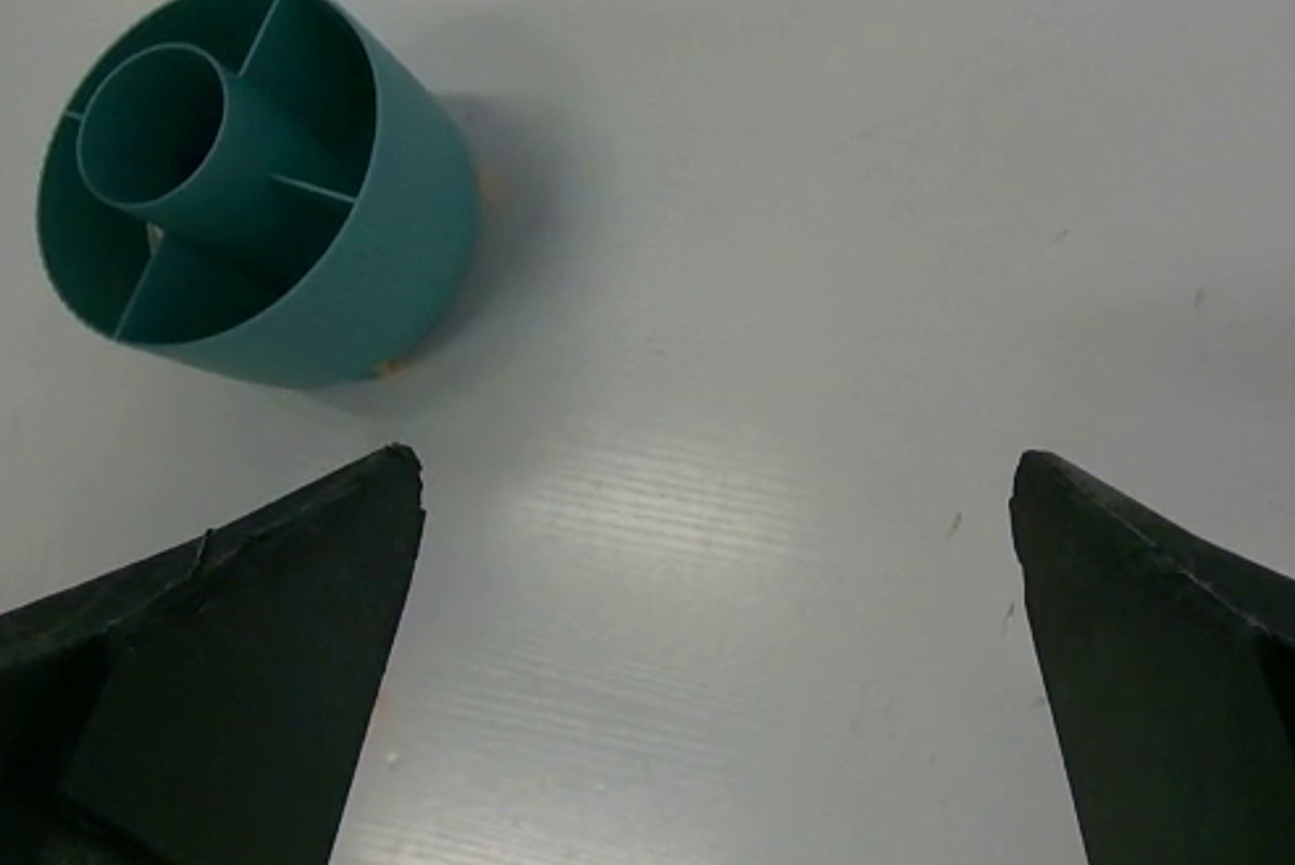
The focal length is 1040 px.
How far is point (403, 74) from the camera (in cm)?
39.0
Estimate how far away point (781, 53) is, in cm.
43.6
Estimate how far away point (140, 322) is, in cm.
36.7
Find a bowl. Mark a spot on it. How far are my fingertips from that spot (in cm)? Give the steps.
Where the fingertips would meet: at (711, 471), depth ≈ 14.9 cm
Bowl: at (387, 245), depth ≈ 37.0 cm
Forward = object depth - fingertip depth = 37.0 - 14.9 = 22.1 cm
Right of the fingertips ≈ -12.4 cm
Down from the fingertips ≈ -5.3 cm
Straight-line distance = √(forward² + right² + down²) = √(22.1² + (-12.4)² + (-5.3)²) = 25.9 cm
